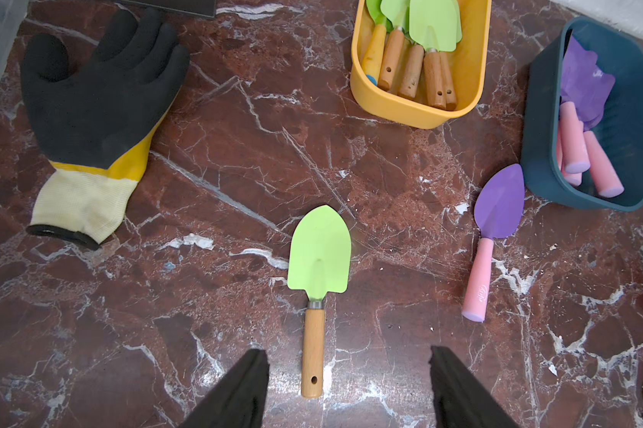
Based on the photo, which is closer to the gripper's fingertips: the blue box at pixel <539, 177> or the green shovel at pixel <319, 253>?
the green shovel

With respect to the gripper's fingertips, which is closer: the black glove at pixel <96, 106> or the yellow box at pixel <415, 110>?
the yellow box

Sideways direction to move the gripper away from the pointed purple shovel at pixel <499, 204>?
left

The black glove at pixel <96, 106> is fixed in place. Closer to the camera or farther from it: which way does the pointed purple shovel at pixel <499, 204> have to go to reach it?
closer

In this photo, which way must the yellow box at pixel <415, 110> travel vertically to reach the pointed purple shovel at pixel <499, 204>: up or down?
down

